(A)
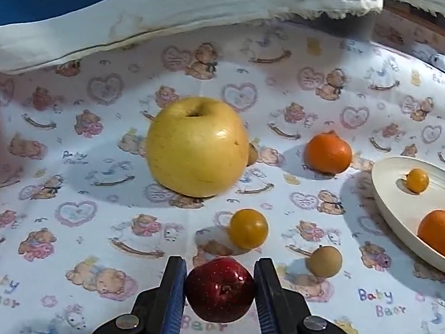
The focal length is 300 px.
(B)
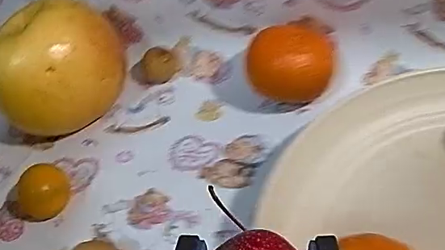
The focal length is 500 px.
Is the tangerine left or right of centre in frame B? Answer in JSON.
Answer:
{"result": "right"}
